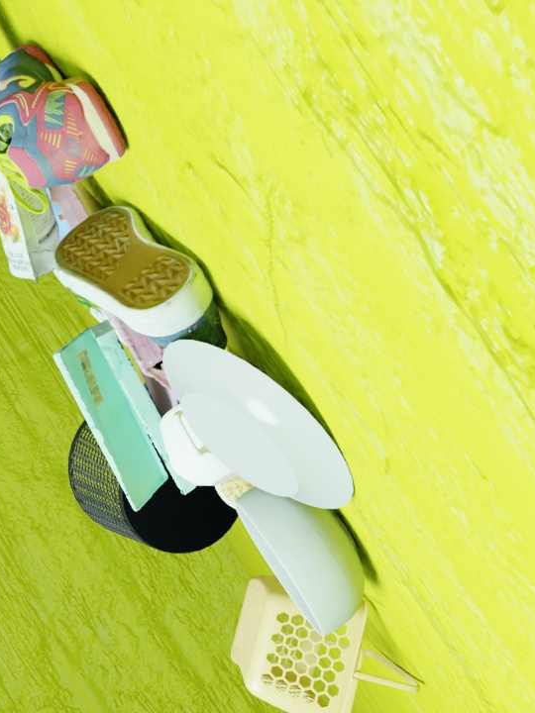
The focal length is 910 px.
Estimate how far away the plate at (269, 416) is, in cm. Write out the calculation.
Opposite edges: (167, 347), (340, 508)
True size across the line of sight ≈ 17.2 cm
Size in pixels = sqrt((340 - 167)^2 + (508 - 347)^2) = 236 px
Distance = focal length * true size / size in pixels = 910 * 17.2 / 236 = 66.3 cm
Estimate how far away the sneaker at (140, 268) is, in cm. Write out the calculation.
Opposite edges: (65, 235), (225, 346)
True size across the line of sight ≈ 15.9 cm
Size in pixels = sqrt((225 - 65)^2 + (346 - 235)^2) = 195 px
Distance = focal length * true size / size in pixels = 910 * 15.9 / 195 = 74.2 cm
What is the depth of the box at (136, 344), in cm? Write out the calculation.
Opposite edges: (66, 185), (161, 412)
True size across the line of sight ≈ 24.6 cm
Size in pixels = sqrt((161 - 66)^2 + (412 - 185)^2) = 246 px
Distance = focal length * true size / size in pixels = 910 * 24.6 / 246 = 91.0 cm
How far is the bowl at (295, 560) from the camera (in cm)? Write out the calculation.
Opposite edges: (251, 488), (344, 625)
True size across the line of sight ≈ 13.9 cm
Size in pixels = sqrt((344 - 251)^2 + (625 - 488)^2) = 166 px
Distance = focal length * true size / size in pixels = 910 * 13.9 / 166 = 76.2 cm
